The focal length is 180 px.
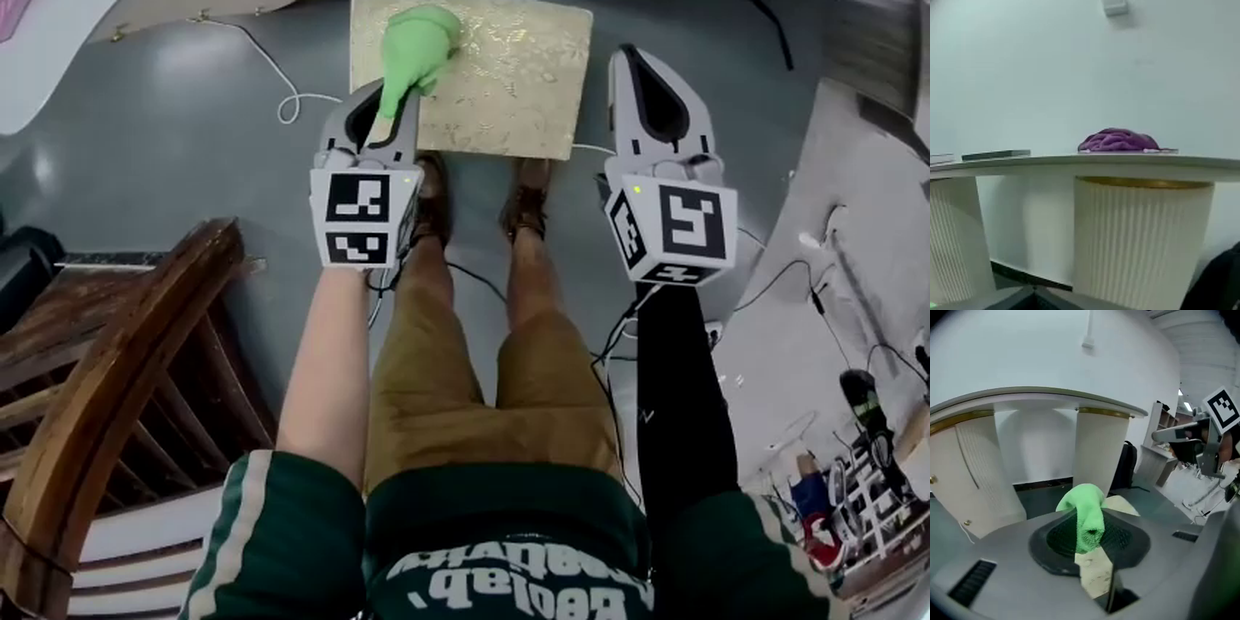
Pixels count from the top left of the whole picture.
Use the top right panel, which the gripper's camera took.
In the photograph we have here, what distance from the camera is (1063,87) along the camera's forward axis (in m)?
0.74

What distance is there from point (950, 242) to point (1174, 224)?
0.60 meters

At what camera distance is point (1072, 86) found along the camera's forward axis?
727mm

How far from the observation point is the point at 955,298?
1.268ft

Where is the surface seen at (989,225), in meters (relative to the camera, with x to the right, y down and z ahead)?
(-0.552, 0.402, 0.890)

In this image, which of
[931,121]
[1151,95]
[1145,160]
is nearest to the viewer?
[1145,160]

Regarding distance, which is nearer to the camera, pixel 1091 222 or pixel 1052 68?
pixel 1091 222

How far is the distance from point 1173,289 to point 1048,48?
88.8cm

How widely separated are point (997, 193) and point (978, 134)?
0.34 meters

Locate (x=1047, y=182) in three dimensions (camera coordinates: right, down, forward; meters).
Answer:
(-0.162, 0.120, 0.779)

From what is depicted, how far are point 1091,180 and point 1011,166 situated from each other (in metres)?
0.13

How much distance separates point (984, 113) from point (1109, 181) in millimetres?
823

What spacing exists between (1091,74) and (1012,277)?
113.0cm

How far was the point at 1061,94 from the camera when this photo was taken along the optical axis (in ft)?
2.42

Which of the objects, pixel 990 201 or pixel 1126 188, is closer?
pixel 1126 188

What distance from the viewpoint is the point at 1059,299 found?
7.5cm

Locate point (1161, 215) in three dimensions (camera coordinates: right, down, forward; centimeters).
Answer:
(11.1, 7.9, 24.6)

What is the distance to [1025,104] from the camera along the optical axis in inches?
30.68

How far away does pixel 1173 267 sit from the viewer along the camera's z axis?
0.858ft

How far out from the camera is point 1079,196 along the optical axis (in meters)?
0.33

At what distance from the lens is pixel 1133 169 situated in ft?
0.64

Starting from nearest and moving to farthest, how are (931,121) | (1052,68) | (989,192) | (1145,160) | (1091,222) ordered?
(1145,160)
(1091,222)
(1052,68)
(989,192)
(931,121)

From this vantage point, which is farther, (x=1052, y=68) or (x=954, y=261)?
(x=1052, y=68)
